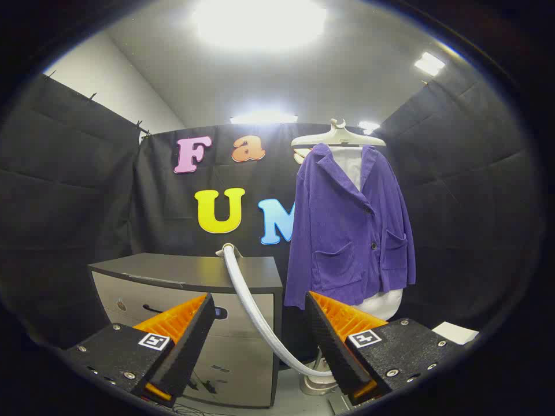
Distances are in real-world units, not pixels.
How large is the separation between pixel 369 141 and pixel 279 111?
2.564 metres

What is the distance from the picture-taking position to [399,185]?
112.5cm

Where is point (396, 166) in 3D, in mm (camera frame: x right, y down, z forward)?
(883, -358, 1168)

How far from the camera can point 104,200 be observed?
0.744 m

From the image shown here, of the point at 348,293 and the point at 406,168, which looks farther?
the point at 406,168

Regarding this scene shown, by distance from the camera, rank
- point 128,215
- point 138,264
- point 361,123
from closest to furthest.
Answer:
point 138,264 < point 128,215 < point 361,123

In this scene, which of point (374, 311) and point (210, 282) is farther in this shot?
point (374, 311)

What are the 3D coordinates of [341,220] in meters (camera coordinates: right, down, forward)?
(0.197, 0.042, 0.558)

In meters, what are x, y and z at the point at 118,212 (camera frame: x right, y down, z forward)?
(-0.959, 0.018, 0.856)

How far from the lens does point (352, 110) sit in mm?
2556

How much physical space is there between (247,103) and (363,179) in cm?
260.5

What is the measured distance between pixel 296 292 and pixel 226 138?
1191mm

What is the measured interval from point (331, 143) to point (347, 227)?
357mm

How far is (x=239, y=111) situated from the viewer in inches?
102.71

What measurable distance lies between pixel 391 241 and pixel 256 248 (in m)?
0.749

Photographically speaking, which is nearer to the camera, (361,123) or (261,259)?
(261,259)

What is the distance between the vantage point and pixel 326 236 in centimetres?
54.7

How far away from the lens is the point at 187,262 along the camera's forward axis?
52.4 cm

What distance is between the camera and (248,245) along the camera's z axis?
3.525 feet

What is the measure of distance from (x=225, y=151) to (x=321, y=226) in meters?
0.964

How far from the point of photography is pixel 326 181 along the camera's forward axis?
0.589 m

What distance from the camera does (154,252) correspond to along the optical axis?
950 millimetres

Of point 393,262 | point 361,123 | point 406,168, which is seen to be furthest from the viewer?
point 361,123
